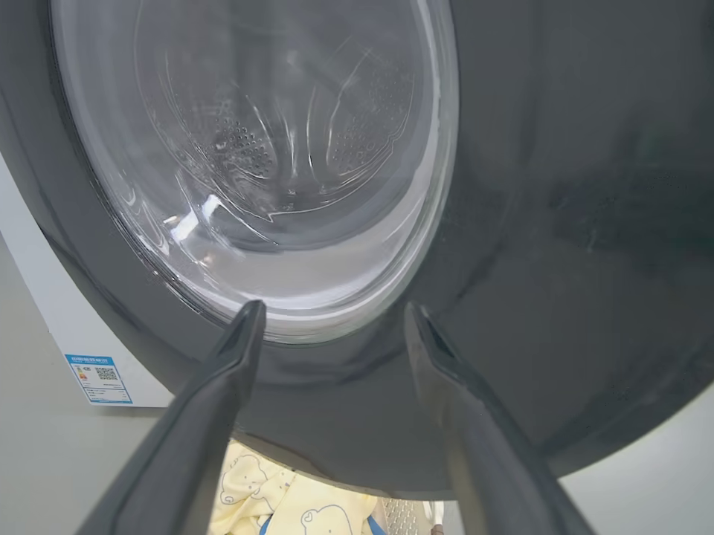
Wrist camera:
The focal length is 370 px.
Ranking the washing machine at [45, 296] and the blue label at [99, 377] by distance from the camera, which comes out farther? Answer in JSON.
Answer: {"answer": "blue label"}
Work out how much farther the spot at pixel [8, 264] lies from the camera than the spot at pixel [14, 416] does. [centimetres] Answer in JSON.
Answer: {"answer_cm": 30.2}
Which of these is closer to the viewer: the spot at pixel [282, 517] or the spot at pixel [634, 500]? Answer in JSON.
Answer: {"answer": "spot at pixel [282, 517]"}
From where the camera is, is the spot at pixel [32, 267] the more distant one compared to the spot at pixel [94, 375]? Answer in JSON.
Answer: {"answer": false}
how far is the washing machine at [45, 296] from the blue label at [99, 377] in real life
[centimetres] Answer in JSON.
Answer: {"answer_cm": 14.2}
